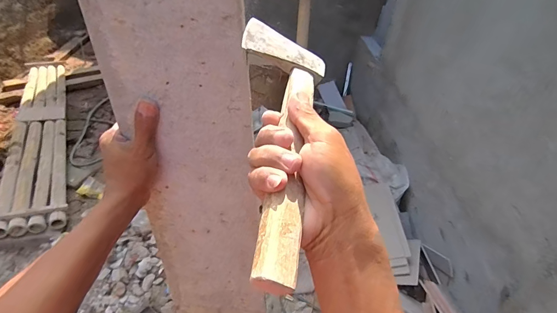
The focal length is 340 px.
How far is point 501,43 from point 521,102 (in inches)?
11.36

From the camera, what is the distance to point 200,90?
0.391m

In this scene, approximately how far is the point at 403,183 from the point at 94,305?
1.870 m

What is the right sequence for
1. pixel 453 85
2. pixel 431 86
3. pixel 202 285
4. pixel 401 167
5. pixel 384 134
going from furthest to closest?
pixel 384 134 → pixel 401 167 → pixel 431 86 → pixel 453 85 → pixel 202 285

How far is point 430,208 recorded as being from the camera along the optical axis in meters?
1.872

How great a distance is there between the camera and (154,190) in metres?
0.481

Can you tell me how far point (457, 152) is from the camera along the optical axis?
166.2cm

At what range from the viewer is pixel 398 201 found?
2.161m

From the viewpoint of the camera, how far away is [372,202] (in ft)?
6.768

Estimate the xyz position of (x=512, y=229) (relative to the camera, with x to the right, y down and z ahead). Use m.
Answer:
(0.891, 0.277, 1.277)

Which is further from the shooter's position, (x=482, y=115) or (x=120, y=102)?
(x=482, y=115)

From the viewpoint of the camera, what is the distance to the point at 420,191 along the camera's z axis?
199.4 cm

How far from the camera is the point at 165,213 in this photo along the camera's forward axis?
0.506 meters

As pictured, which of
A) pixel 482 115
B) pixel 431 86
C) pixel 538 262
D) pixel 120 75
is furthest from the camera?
pixel 431 86

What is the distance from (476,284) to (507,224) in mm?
340

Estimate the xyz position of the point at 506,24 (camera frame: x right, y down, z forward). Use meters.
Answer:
(0.926, -0.537, 1.360)

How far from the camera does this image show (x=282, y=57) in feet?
1.165

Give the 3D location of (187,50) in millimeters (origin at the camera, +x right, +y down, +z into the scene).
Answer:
(-100, -116, 367)

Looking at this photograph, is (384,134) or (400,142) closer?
(400,142)

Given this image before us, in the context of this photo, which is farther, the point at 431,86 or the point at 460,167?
the point at 431,86

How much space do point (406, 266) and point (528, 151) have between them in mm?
710

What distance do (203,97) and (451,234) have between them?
64.72 inches

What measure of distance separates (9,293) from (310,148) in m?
0.310
